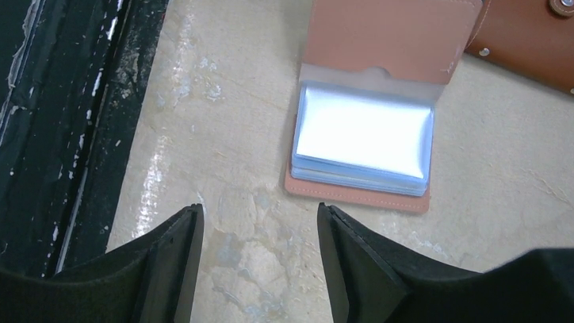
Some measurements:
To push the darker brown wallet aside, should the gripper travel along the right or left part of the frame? Right.
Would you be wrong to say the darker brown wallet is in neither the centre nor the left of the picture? No.
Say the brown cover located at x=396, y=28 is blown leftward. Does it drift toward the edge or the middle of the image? The middle.
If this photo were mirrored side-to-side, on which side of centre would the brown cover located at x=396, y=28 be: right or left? Left.
